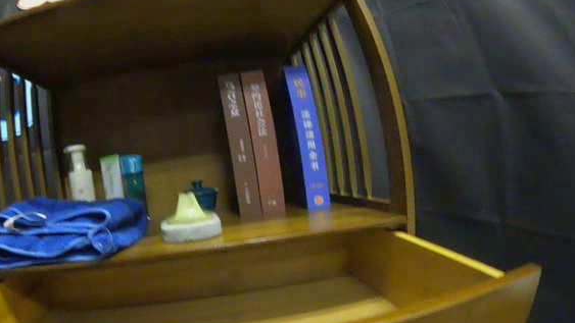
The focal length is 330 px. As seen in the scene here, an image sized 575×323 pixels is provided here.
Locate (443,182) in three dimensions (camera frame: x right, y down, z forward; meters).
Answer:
(0.460, 0.041, 0.907)

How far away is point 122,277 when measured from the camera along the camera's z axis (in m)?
0.402

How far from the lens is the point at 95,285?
1.279 feet

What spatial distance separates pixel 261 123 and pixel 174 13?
248 millimetres

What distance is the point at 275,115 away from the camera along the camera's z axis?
2.121ft

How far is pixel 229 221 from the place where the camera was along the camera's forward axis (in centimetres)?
48.6

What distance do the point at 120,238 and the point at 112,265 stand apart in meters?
0.044

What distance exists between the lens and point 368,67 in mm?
435

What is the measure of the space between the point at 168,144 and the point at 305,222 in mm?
389

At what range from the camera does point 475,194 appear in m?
0.813

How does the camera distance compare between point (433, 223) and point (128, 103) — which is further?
point (433, 223)

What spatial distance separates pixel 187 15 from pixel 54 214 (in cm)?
38.8

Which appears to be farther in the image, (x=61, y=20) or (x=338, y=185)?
(x=338, y=185)

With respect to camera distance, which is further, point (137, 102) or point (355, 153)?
point (137, 102)

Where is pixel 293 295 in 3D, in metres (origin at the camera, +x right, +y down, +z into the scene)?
(0.015, 0.208, 0.424)

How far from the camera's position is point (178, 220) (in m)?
0.370

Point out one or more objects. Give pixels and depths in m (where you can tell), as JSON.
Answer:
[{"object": "folded blue towel", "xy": [64, 231], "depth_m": 0.297}, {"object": "small dark teal pot", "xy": [203, 194]}, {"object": "white bottle", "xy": [79, 174], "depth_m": 0.510}, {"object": "countertop", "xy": [256, 233], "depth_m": 0.374}, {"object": "top shelf", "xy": [154, 14], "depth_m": 0.431}]

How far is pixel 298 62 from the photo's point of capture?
722 millimetres
